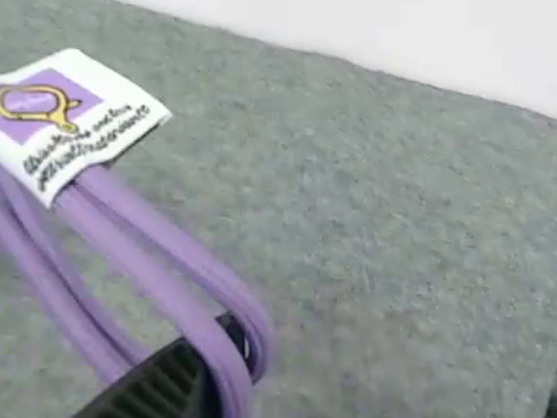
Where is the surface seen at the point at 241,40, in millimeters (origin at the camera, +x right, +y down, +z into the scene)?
(-30, -138, 523)

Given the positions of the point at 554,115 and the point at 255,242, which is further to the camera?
the point at 554,115

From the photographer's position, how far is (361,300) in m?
0.37

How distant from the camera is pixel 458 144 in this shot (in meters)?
0.50

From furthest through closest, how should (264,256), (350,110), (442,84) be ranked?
(442,84) → (350,110) → (264,256)

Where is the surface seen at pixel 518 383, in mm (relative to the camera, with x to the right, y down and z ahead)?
(137, 100, 361)

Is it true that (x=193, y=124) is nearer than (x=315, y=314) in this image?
No

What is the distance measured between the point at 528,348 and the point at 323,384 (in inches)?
5.41

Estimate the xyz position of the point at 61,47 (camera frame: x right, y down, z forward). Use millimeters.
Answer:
(-154, -115, 460)

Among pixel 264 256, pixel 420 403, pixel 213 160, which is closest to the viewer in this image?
pixel 420 403

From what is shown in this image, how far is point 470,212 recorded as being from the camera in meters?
0.45

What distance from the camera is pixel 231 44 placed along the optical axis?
51.7 cm

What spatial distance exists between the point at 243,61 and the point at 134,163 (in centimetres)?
14.9

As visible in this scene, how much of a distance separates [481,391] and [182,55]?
1.048ft

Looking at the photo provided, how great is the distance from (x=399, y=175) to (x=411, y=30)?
156 mm

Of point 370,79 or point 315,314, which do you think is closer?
point 315,314

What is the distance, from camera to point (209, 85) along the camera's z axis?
0.47 m

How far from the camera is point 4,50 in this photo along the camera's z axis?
442 mm

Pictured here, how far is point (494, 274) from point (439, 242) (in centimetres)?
4.1

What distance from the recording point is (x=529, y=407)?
35.1 cm

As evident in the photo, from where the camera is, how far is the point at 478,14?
0.53 m

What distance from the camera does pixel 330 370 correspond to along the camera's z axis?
0.34 metres

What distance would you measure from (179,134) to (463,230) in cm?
20.5
